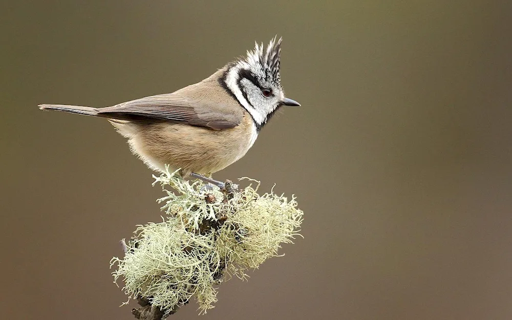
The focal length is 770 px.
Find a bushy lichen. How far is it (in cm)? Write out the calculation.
Pixel: (204, 242)
Edge pixels: (116, 279), (294, 200)
Size in pixels = √((294 − 116)² + (279 − 200)²) = 195 px
True size ≈ 7.4 cm
Distance = focal length × true size / size in pixels = 770 × 7.4 / 195 = 29.2 cm
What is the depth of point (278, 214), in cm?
30.3
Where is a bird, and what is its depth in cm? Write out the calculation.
Pixel: (202, 116)
Edge pixels: (40, 108), (282, 89)
Size in pixels = √((282 − 40)² + (108 − 89)²) = 243 px
True size ≈ 10.9 cm
Distance = focal length × true size / size in pixels = 770 × 10.9 / 243 = 34.5 cm
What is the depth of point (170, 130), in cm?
34.1
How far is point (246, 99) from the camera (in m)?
0.363
